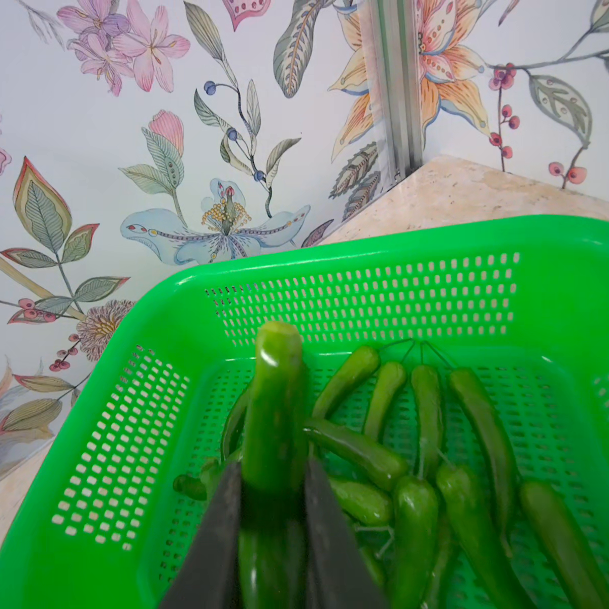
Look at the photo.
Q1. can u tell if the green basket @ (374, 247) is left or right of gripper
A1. right

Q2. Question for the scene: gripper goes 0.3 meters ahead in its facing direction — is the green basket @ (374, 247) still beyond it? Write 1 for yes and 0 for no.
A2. 0

